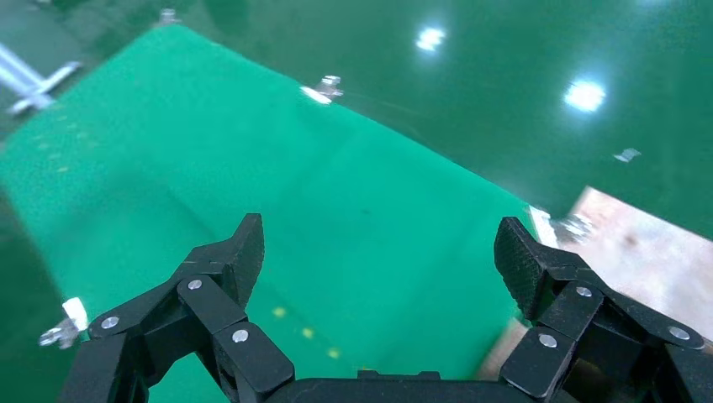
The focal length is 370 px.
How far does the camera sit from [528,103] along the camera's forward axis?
1.879 ft

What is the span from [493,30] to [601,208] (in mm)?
373

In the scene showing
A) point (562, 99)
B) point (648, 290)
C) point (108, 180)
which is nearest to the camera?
point (648, 290)

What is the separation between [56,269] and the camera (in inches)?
28.13

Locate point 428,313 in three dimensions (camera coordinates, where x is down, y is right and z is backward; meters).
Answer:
(0.143, 0.092, -0.484)

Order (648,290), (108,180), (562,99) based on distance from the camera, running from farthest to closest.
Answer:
1. (108,180)
2. (562,99)
3. (648,290)

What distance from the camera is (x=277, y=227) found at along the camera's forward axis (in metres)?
0.611

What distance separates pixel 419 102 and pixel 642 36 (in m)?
0.354

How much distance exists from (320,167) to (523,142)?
1.072 feet

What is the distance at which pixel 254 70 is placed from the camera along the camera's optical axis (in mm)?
805

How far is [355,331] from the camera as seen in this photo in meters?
0.500

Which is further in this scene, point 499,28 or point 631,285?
point 499,28

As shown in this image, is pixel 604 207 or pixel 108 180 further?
pixel 108 180

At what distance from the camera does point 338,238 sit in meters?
0.569

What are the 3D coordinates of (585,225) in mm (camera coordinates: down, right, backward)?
(26, 293, -472)

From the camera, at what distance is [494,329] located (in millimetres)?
452

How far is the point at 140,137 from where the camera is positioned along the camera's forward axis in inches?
32.28

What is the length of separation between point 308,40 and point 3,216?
80.9 cm

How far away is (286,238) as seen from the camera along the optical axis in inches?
23.46

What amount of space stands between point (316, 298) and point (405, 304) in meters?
0.131

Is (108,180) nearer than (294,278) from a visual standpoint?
No

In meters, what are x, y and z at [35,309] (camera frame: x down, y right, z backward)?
(0.197, -0.612, -0.688)

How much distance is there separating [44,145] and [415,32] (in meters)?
0.947
